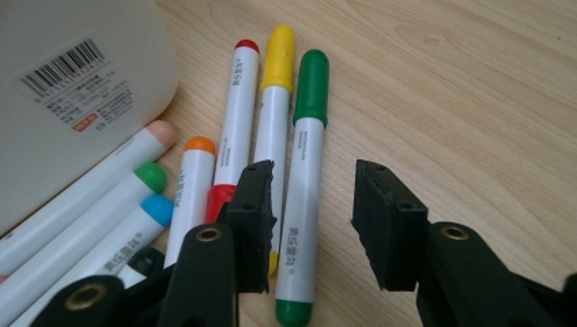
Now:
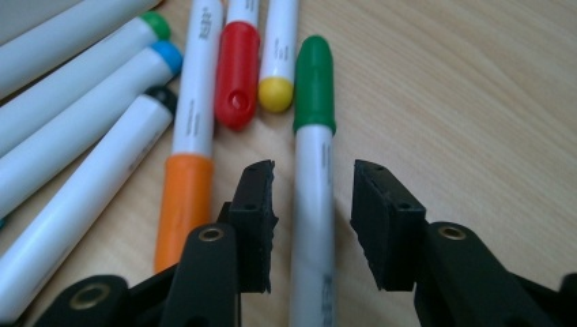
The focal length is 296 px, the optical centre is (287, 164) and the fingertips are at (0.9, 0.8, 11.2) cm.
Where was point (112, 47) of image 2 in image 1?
[108, 205]
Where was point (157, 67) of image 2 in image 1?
[145, 228]
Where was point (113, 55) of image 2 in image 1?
[107, 214]
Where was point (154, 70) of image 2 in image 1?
[144, 232]
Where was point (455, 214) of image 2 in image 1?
out of view
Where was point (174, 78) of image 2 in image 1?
[164, 230]
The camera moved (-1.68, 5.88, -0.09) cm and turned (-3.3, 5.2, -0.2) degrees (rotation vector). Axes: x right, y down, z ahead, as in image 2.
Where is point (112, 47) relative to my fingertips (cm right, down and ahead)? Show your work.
Same point in image 1: (108, 205)
Lens distortion: small
Corrected for the turn = (108, 205) rotated by (3.3, -5.2, 0.2) degrees = (70, 189)
Parallax in y = 189 − 47 = 142 px
Pixels from centre = 189 − 164 = 25 px
Depth = (focal length × move down − pixels from centre × move ahead) / parallax = (296 × 5.88 − 25 × (-0.09)) / 142 = (1740.48 − (-2.25)) / 142 = 1742.73 / 142 = 12.3 cm
Right of the camera = (x − centre x) × depth / focal length = (112 − 287) × 12.3 / 296 = -7.3 cm
Down from the camera = (y − centre y) × depth / focal length = (47 − 164) × 12.3 / 296 = -4.9 cm
From the fingertips = (right, down, depth) − fingertips = (-7.3, -4.9, 12.3) − (0.9, 0.8, 11.2) = (-8.2, -5.7, 1.1) cm
Between the fingers? no
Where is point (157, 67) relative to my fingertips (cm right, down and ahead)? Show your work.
Same point in image 1: (145, 228)
Lens distortion: small
Corrected for the turn = (145, 228) rotated by (3.3, -5.2, 0.2) degrees = (112, 212)
Parallax in y = 212 − 67 = 145 px
Pixels from centre = 212 − 164 = 48 px
Depth = (focal length × move down − pixels from centre × move ahead) / parallax = (296 × 5.88 − 48 × (-0.09)) / 145 = (1740.48 − (-4.32)) / 145 = 1744.8 / 145 = 12.0 cm
Right of the camera = (x − centre x) × depth / focal length = (157 − 287) × 12.0 / 296 = -5.3 cm
Down from the camera = (y − centre y) × depth / focal length = (67 − 164) × 12.0 / 296 = -3.9 cm
From the fingertips = (right, down, depth) − fingertips = (-5.3, -3.9, 12.0) − (0.9, 0.8, 11.2) = (-6.2, -4.7, 0.8) cm
Between the fingers? no
